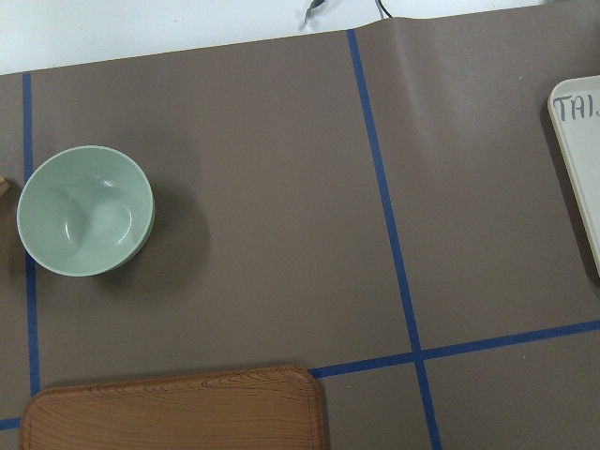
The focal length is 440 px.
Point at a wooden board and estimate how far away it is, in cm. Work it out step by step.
Location: (257, 408)
Edge pixels: (26, 409), (320, 407)
Apparent size = sqrt((320 - 26)**2 + (409 - 407)**2) = 294 px
Actual size ~ 29.4 cm
Distance from the camera = focal length * actual size / apparent size = 440 * 29.4 / 294 = 44.0 cm
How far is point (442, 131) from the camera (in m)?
0.517
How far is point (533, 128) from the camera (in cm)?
51.9
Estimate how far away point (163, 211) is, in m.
0.492
